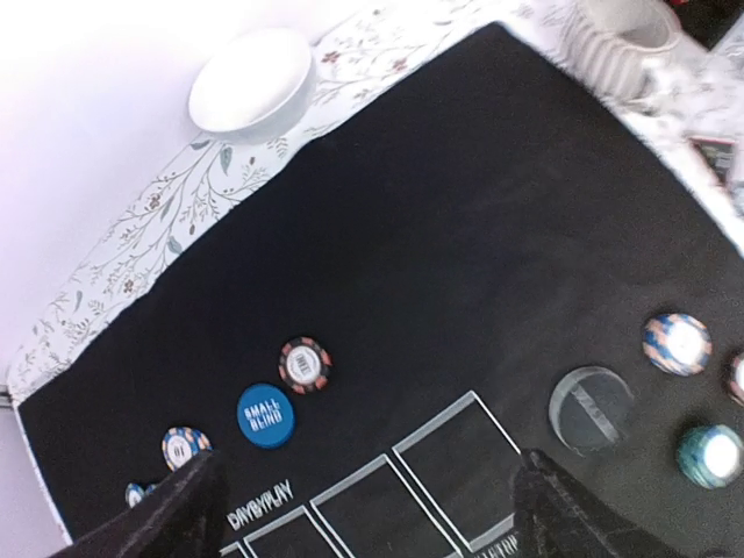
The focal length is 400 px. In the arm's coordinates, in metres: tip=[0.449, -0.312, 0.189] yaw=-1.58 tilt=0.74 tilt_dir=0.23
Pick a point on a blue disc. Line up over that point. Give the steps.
Blue disc: at (264, 407)
Spot straight below the gripper: (425, 414)
Error right in the image ≈ -0.123 m
Error up in the image ≈ 0.002 m
Image right, in the arm's axes = (cos(yaw), sin(yaw)) = (cos(-1.58), sin(-1.58)) = (-0.009, -1.000)
Image up, in the arm's axes = (-sin(yaw), cos(yaw)) = (1.000, -0.009)
Move = error right × image right + error up × image up = -0.123 × (-0.009, -1.000) + 0.002 × (1.000, -0.009) = (0.003, 0.123) m
Target = tip + move = (0.449, -0.312) + (0.003, 0.123) = (0.452, -0.189) m
Distance to move = √(0.003² + 0.123²) = 0.123 m
Lined up before moving (within 0.02 m)? 0.123 ≥ 0.02, so no
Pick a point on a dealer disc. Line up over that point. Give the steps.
Dealer disc: at (306, 363)
Spot straight below the gripper: (425, 414)
Error right in the image ≈ -0.087 m
Error up in the image ≈ 0.037 m
Image right, in the arm's axes = (cos(yaw), sin(yaw)) = (cos(-1.58), sin(-1.58)) = (-0.009, -1.000)
Image up, in the arm's axes = (-sin(yaw), cos(yaw)) = (1.000, -0.009)
Move = error right × image right + error up × image up = -0.087 × (-0.009, -1.000) + 0.037 × (1.000, -0.009) = (0.038, 0.087) m
Target = tip + move = (0.449, -0.312) + (0.038, 0.087) = (0.487, -0.225) m
Distance to move = √(0.038² + 0.087²) = 0.095 m
Lined up before moving (within 0.02 m)? 0.095 ≥ 0.02, so no
